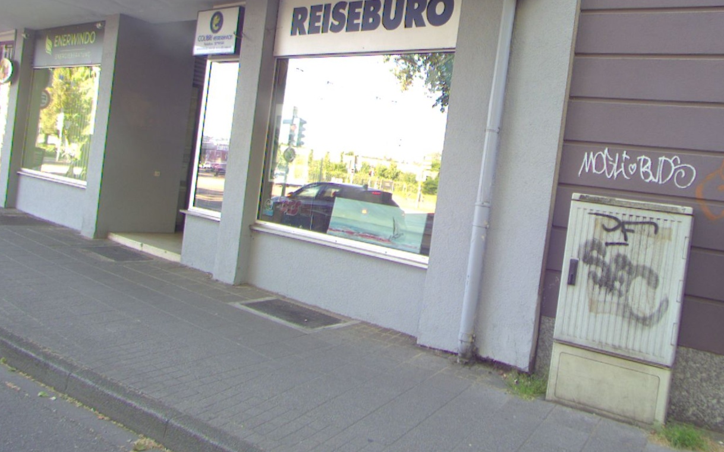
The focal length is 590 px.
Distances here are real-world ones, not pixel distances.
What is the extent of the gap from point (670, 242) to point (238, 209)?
4.60m

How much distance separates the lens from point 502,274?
442 centimetres

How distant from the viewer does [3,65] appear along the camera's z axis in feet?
37.1

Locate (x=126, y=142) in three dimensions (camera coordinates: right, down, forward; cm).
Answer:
(-345, -120, 908)

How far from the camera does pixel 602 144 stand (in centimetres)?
405

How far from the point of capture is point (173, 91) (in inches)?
373

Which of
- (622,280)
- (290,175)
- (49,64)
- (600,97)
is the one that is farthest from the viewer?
(49,64)

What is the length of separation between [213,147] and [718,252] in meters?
5.74

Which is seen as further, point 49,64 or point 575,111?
point 49,64

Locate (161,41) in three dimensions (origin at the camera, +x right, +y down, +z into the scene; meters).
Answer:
(-3.02, -2.71, 9.23)

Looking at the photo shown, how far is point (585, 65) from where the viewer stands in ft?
13.5

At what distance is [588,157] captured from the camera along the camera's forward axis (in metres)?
4.09

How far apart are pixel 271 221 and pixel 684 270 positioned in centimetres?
462

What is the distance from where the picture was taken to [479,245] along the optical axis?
4.43m

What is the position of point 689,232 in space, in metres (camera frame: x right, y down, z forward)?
(2.03, 0.04, 3.45)

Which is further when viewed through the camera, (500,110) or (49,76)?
(49,76)

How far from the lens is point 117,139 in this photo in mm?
8987

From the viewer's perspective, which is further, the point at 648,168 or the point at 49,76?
the point at 49,76

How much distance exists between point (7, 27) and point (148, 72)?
3.86 metres

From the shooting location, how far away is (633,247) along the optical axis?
361cm

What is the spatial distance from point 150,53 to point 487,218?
6.71 m

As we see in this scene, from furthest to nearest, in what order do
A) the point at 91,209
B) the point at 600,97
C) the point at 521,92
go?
the point at 91,209 > the point at 521,92 > the point at 600,97

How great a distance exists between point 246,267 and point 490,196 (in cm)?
329
